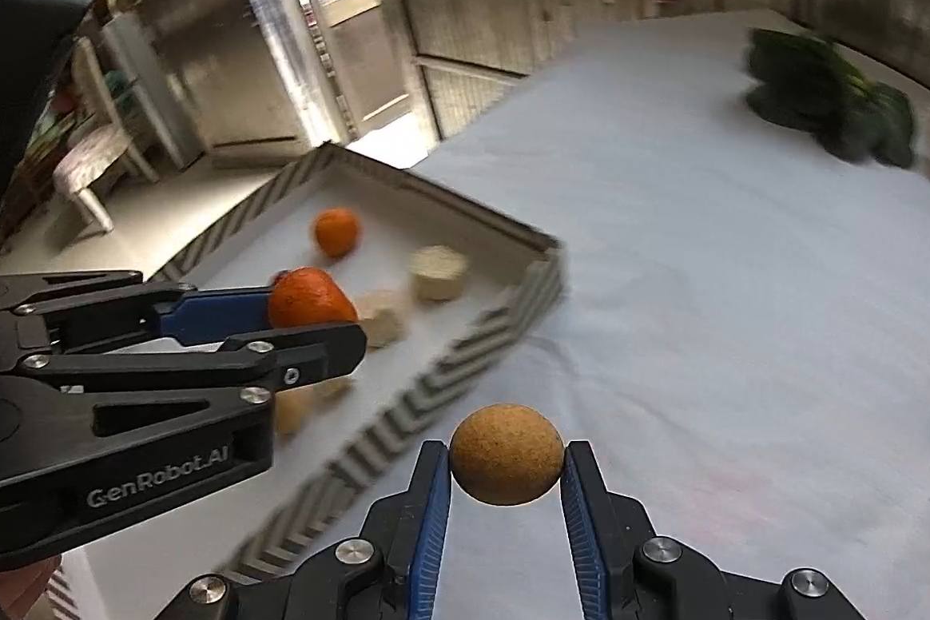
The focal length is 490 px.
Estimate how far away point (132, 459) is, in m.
0.067
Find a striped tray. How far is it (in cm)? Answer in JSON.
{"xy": [347, 473], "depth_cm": 19.2}
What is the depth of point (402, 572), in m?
0.074
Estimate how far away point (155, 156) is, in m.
2.415
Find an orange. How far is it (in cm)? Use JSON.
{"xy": [303, 296], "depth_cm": 15.6}
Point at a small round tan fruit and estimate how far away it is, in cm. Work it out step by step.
Pixel: (502, 455)
Opposite edges: (449, 455), (562, 455)
Size in pixels = 562 − 449 = 113 px
Physical size ≈ 2.7 cm
Distance = focal length × physical size / size in pixels = 490 × 2.7 / 113 = 11.7 cm
